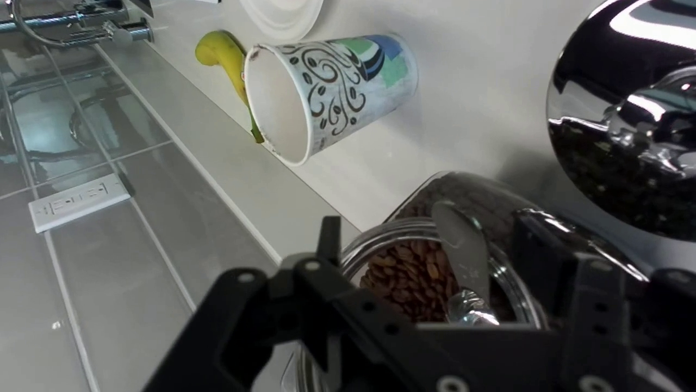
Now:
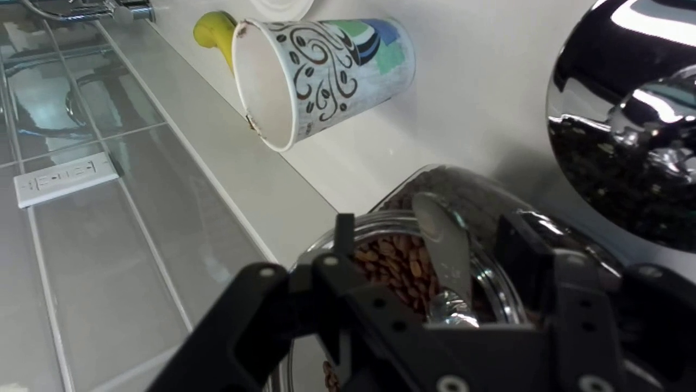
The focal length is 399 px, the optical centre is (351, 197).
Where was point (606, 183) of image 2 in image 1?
[606, 180]
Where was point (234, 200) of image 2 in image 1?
[244, 213]
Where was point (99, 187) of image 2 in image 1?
[112, 208]
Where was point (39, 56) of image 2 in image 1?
[41, 82]
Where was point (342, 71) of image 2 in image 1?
[351, 87]
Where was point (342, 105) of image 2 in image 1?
[352, 119]
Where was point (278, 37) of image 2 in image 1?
[291, 59]
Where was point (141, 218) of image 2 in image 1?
[155, 235]
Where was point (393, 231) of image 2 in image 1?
[410, 237]
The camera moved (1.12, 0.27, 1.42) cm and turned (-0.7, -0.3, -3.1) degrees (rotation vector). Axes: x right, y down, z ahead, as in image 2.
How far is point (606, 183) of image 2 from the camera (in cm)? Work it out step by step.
Match in image 1: (606, 180)
Lens distortion: small
Without the rotation = (606, 180) rotated by (0.7, 0.3, 3.1) degrees = (610, 189)
Shift in y = 189 − 183 = 6 px, too small to triangulate
Depth by eye ≈ 20.7 cm
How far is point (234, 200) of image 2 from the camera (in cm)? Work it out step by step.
Match in image 1: (244, 213)
Lens distortion: small
Without the rotation = (244, 213) rotated by (0.7, 0.3, 3.1) degrees = (246, 202)
Shift in x = 246 − 234 = 12 px
Pixels from centre = 246 − 351 = -105 px
Depth = (focal length × move right − pixels from centre × move ahead) ÷ shift = (399 × 1.12 − (-105) × 1.42) ÷ 12 = (446.88 − (-149.1)) ÷ 12 = 595.98 ÷ 12 = 49.7 cm
